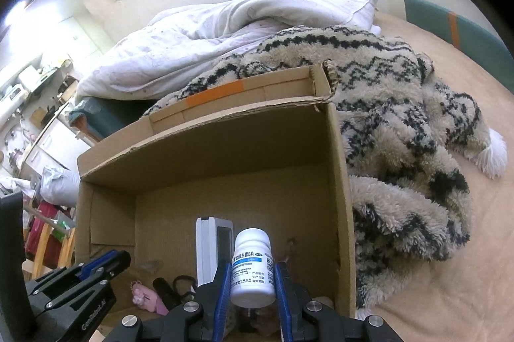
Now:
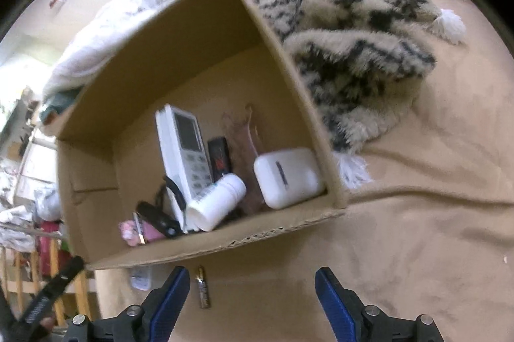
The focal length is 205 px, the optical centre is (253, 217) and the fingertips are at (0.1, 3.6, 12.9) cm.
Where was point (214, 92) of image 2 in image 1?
[258, 203]
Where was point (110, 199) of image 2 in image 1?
[125, 256]
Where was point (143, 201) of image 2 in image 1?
[161, 278]
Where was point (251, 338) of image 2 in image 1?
out of view
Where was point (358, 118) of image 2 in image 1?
[381, 285]
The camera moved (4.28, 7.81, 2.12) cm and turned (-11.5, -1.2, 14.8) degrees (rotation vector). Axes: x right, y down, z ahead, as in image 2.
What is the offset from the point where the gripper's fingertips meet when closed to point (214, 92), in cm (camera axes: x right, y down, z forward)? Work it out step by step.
Same point in image 1: (258, 203)
Lens distortion: too large to triangulate
Estimated depth: about 18.7 cm
Right of the camera: about -4.2 cm
Down from the camera: about -13.4 cm
From the fingertips = (right, down, depth) - fingertips = (-4.2, -13.4, 18.7) - (0.1, 3.6, 12.9) = (-4.3, -17.0, 5.8) cm
Would the fingertips close on that exact spot? no
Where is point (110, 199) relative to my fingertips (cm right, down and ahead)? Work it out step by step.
Same point in image 1: (125, 256)
Lens distortion: too large to triangulate
Estimated depth: about 24.9 cm
Right of the camera: about -21.1 cm
Down from the camera: about -2.7 cm
From the fingertips = (right, down, depth) - fingertips = (-21.1, -2.7, 24.9) - (0.1, 3.6, 12.9) = (-21.2, -6.3, 12.0) cm
Would the fingertips close on that exact spot? no
